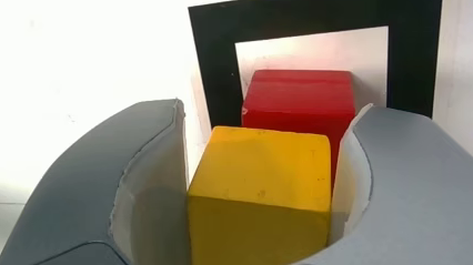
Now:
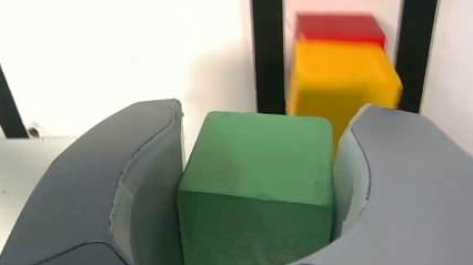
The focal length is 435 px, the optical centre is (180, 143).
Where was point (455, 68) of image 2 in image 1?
[469, 137]
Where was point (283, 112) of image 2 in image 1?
hidden
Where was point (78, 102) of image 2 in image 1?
[27, 168]
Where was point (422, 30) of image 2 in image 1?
[420, 91]
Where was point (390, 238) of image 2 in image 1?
on the gripper
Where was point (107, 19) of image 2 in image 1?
[42, 80]
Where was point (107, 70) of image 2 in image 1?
[51, 135]
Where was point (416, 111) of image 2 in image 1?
hidden
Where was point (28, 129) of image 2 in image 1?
out of view
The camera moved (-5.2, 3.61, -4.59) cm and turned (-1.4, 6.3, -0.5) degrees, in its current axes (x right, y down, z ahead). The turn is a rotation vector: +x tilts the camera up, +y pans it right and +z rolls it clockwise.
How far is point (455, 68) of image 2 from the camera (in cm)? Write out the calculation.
Same point in image 1: (469, 137)
Lens distortion: small
With the camera's turn undone = (469, 137) rotated by (1.4, -6.3, 0.5) degrees = (405, 129)
Shift in y = 129 − 68 = 61 px
Pixels from centre = 129 − 143 = -14 px
Depth = (focal length × move down − pixels from centre × move ahead) / shift = (435 × 3.61 − (-14) × (-4.59)) / 61 = (1570.35 − 64.26) / 61 = 1506.09 / 61 = 24.7 cm
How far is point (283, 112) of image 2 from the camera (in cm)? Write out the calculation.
Same point in image 1: hidden, so can't triangulate
Depth by eye ≈ 27.6 cm
